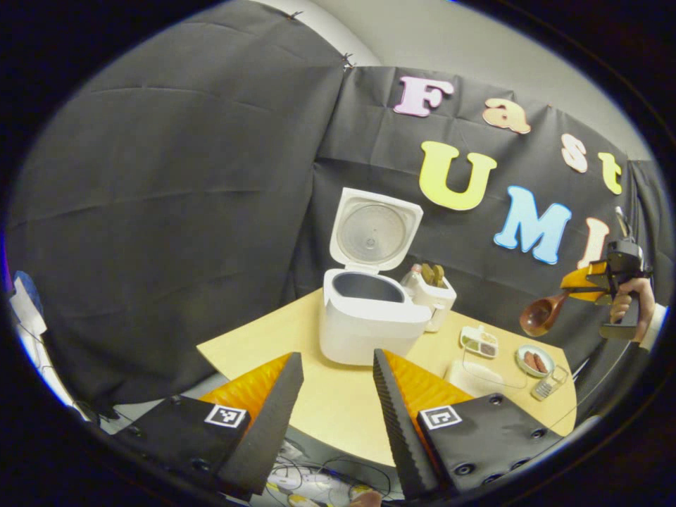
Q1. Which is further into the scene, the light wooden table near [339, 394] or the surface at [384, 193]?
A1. the surface at [384, 193]

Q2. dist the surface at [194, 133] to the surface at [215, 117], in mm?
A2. about 102 millimetres

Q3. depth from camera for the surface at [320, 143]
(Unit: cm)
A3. about 112.6 centimetres

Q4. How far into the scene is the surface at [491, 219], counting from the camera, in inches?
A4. about 33.0 inches

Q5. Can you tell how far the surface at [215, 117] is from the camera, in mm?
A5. about 544 millimetres

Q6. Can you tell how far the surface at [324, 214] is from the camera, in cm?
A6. about 118.9 centimetres

